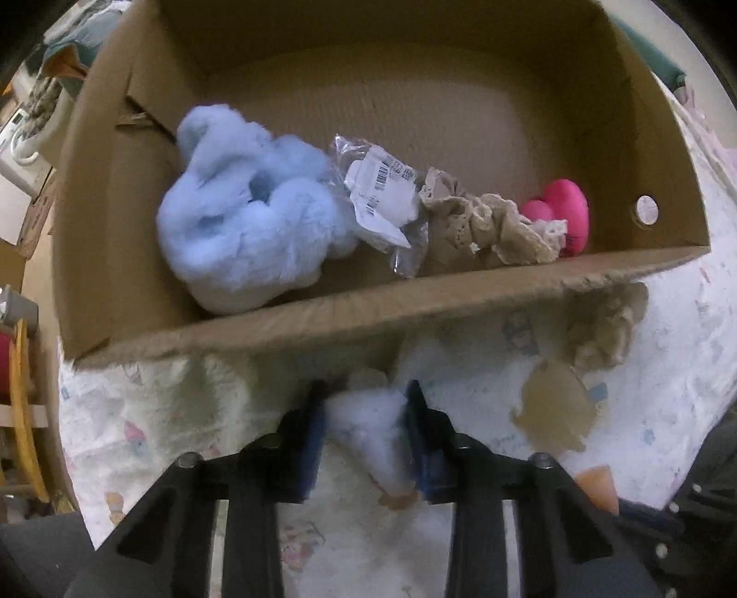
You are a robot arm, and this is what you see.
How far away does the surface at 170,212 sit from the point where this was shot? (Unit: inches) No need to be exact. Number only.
3

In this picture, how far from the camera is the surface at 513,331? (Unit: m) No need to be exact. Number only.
0.13

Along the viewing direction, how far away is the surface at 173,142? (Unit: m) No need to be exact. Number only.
0.10

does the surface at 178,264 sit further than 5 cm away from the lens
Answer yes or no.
Yes

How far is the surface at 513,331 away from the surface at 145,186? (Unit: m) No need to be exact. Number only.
0.18

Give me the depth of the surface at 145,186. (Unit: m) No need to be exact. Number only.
0.08

